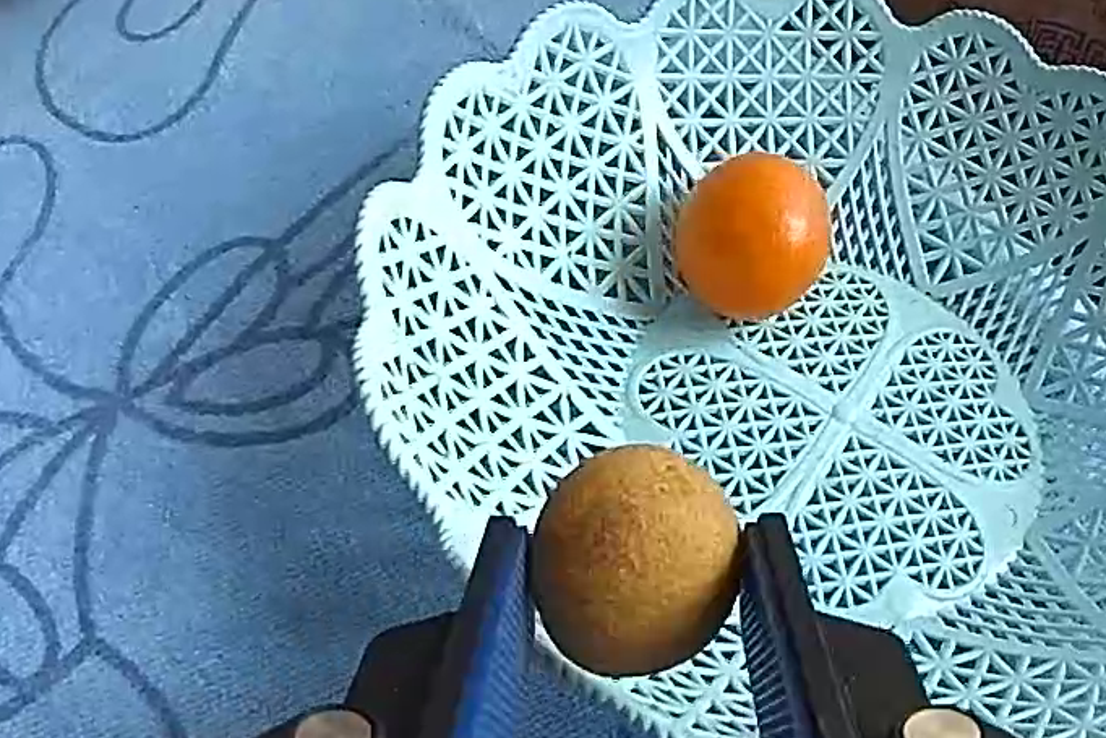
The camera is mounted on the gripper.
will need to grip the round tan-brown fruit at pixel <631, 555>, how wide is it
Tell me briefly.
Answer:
0.9 inches wide.
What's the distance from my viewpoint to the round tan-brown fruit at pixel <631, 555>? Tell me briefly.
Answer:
About 4.3 inches.
